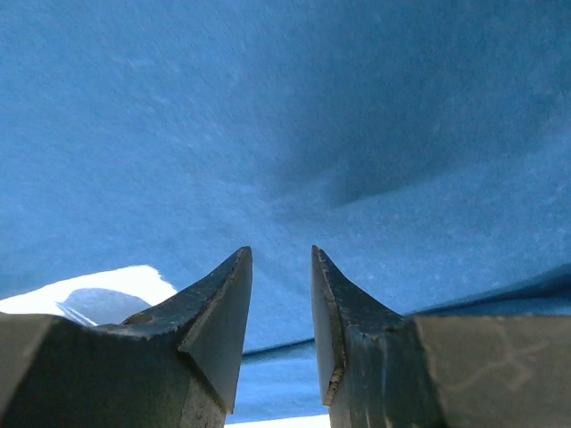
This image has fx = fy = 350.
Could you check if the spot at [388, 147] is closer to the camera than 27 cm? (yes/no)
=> Yes
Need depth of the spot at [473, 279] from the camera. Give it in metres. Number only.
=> 0.186
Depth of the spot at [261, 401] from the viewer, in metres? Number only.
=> 0.297
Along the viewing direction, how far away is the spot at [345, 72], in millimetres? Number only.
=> 129
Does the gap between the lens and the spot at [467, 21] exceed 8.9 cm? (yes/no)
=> Yes
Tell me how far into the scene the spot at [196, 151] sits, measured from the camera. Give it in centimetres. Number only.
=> 15.6
